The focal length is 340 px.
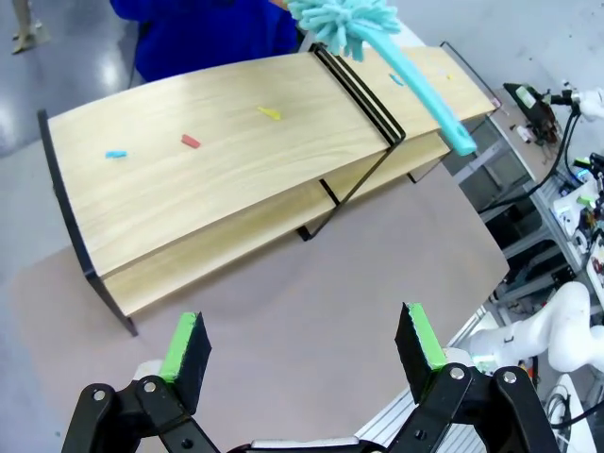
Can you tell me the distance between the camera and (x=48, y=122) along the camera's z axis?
0.29 metres

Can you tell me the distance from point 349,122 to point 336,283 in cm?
38.5

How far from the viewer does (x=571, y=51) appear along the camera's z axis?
2107mm

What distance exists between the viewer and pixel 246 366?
1.938ft

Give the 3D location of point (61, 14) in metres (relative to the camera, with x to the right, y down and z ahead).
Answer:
(-1.969, -1.770, 1.851)

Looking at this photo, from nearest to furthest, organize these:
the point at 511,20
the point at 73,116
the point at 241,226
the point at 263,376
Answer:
the point at 73,116 < the point at 241,226 < the point at 263,376 < the point at 511,20

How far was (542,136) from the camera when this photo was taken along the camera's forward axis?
1.70m

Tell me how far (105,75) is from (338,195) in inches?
80.61

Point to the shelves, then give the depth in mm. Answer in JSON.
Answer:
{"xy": [218, 161], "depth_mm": 345}

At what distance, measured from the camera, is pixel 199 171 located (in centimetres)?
33.3

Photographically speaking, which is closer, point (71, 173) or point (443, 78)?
point (71, 173)

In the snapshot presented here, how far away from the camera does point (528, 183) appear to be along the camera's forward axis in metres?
1.58

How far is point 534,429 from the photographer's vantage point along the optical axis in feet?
0.21

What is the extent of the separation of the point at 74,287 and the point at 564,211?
209.5 cm

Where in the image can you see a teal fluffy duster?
(351,22)

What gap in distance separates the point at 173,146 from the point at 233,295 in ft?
1.22

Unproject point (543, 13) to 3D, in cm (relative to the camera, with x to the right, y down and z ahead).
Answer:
(222.3, -203.1, 212.7)

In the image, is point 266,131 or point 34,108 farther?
point 34,108

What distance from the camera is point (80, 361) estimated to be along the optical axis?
48.2 cm
